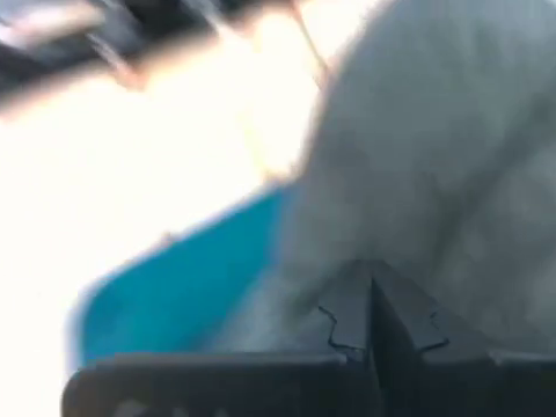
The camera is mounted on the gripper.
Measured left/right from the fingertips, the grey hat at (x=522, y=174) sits 0.05 m right.
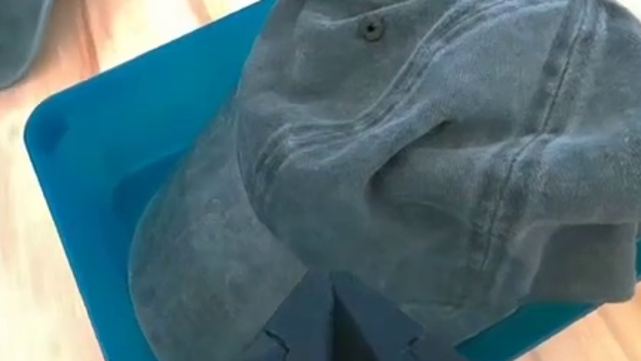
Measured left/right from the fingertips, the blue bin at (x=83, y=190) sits 0.11 m left.
